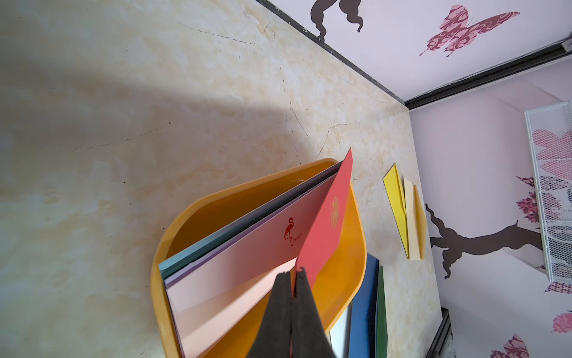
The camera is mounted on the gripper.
How far are the yellow envelope at 394,197 and the orange-yellow storage box at 216,197 from each other? [m] Answer in JSON.
Answer:
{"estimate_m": 0.535}
What distance separates pixel 94,344 from the camera? [m] Answer in JSON.
Answer:
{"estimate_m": 0.140}
So is the yellow envelope at 394,197 further from the camera than 0.4 m, would you say? Answer in JSON.
Answer:
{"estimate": true}
Depth to the orange-yellow storage box at 216,197, please. [m] Answer in JSON.
Answer:
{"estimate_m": 0.148}
Which is further into the scene, pixel 164,262 or pixel 517,81? Answer in JSON.
Answer:
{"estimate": "pixel 517,81"}
what depth is pixel 315,46 at
[m] Answer in JSON.
Answer:
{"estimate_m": 0.391}
Length of the straight line joining pixel 305,326 and pixel 164,262? [m] Answer in JSON.
Answer:
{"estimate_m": 0.090}
depth of pixel 463,344
[m] Answer in JSON.
Answer:
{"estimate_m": 0.686}
